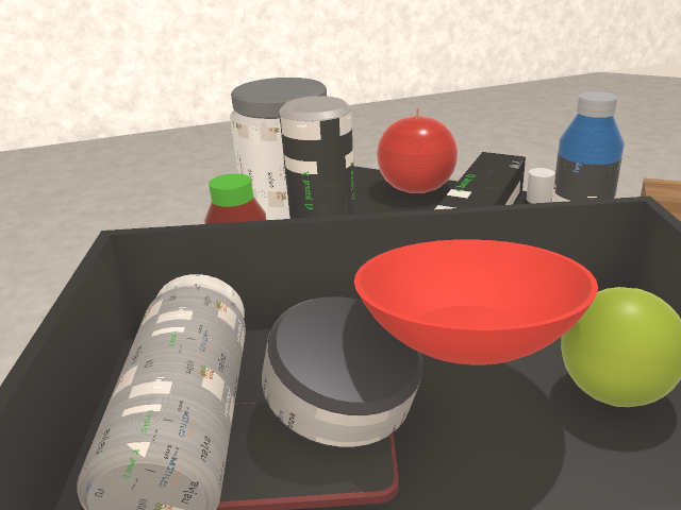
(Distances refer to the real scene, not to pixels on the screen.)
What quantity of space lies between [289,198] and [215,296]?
0.441ft

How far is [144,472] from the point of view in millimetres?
270

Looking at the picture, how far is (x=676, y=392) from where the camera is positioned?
14.24 inches

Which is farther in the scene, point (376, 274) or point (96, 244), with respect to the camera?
point (96, 244)

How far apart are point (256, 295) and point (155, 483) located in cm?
19.1

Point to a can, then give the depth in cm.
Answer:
(318, 156), 45.6 cm

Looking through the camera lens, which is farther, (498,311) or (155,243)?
(155,243)

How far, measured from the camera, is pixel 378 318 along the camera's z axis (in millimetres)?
311

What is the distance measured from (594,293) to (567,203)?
140 millimetres

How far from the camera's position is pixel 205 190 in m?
2.860

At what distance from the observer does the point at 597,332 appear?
328 millimetres

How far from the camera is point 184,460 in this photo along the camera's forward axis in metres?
0.273

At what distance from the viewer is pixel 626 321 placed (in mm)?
322

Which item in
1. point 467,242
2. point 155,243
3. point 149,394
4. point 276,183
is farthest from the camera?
point 276,183

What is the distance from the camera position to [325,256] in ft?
1.436

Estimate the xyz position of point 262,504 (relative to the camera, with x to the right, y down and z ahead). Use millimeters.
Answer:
(-37, 120, 304)

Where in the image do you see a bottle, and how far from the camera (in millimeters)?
[590,151], 495 millimeters

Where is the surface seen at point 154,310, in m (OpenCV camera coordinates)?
(-0.106, 0.032, 0.366)

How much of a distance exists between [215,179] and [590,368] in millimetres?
282

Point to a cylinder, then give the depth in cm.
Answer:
(540,185), 59.7 cm
